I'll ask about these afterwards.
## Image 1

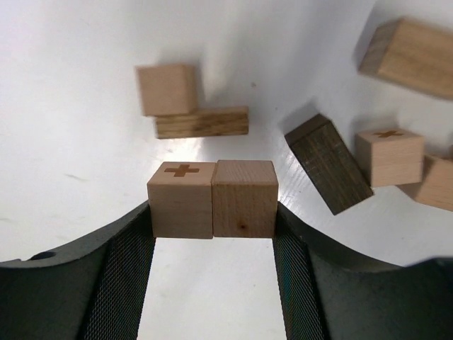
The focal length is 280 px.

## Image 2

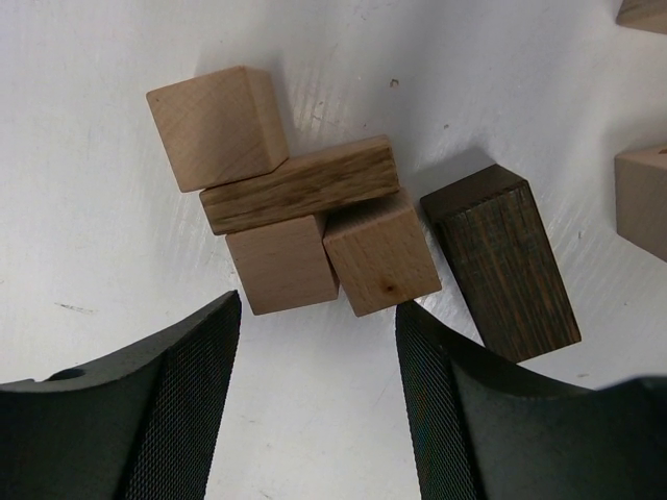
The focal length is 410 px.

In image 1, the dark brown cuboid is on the right.
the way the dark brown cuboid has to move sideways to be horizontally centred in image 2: left.
